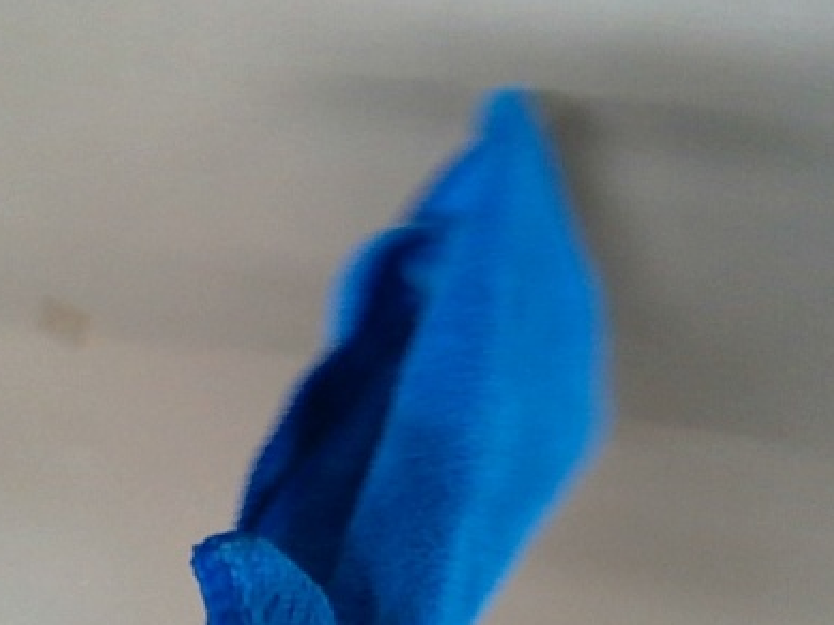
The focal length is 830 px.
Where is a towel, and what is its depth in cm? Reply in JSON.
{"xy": [448, 414], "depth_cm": 26.5}
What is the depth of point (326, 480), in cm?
25.7
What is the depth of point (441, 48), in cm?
34.5
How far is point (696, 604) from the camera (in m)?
0.42
